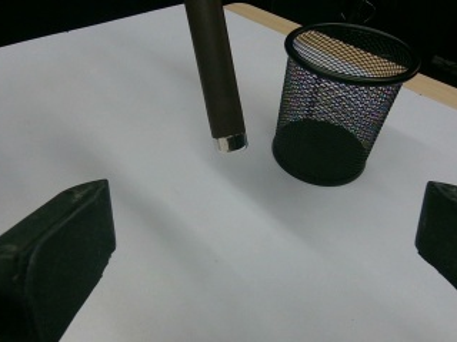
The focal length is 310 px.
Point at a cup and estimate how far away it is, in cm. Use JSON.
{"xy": [352, 63], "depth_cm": 24.8}
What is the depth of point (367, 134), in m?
0.22
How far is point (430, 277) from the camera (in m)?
0.20
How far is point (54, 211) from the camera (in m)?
0.07
